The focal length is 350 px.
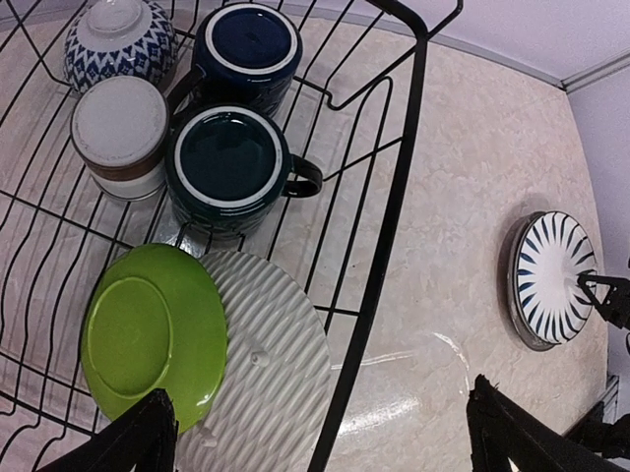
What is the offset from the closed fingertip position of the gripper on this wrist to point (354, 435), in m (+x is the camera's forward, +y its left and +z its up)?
(0.232, -0.040, -0.160)

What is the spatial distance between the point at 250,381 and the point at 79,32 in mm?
306

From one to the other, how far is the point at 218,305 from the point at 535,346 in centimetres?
44.9

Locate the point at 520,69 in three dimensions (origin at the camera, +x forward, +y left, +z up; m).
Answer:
(0.542, -0.398, 0.327)

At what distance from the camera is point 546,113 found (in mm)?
550

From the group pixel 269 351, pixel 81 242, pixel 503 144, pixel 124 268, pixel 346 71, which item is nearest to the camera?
pixel 269 351

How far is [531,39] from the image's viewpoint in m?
0.47

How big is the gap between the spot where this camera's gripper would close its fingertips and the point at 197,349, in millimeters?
132

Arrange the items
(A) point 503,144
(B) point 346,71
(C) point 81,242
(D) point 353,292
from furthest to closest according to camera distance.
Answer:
(A) point 503,144
(B) point 346,71
(D) point 353,292
(C) point 81,242

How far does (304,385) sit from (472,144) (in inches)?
15.75

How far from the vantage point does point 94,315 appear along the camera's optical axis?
22.5cm

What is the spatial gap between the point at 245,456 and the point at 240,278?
0.12 metres

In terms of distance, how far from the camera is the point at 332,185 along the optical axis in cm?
35.4

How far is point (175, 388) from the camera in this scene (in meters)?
0.19

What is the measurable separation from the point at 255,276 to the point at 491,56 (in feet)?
1.86

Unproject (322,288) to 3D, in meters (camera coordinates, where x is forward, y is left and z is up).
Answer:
(0.336, -0.006, -0.050)

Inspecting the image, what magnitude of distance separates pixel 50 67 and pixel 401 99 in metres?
0.41

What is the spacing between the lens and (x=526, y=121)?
20.17 inches

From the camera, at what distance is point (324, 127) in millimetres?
360

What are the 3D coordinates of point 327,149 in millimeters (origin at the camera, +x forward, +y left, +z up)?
(357, -12, 91)

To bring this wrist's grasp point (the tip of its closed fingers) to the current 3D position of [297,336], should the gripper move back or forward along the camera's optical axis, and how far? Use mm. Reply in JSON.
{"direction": "forward", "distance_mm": 114}

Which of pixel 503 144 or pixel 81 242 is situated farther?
pixel 503 144

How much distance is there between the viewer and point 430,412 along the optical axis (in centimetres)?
36.4

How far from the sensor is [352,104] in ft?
1.24

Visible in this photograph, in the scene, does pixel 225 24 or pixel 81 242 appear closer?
pixel 225 24

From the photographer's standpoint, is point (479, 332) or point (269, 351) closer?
point (269, 351)

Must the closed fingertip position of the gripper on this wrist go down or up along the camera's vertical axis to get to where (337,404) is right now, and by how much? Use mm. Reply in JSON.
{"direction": "down", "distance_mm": 39}
